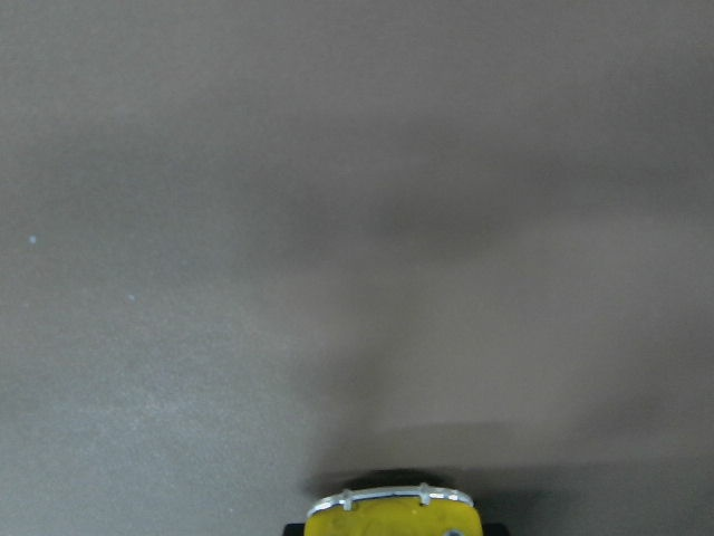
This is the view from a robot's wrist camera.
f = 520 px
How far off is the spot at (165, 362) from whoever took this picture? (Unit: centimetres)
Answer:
12.6 centimetres, roughly.
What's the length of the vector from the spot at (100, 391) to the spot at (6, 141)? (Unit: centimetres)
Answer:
Close to 6.5 centimetres.
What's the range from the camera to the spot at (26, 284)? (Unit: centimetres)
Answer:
The depth is 11.5 centimetres.
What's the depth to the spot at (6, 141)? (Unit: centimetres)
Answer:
9.8 centimetres, roughly.
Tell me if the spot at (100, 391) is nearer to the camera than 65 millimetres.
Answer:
No
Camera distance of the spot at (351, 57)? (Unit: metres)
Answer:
Somewhere near 0.088 metres.
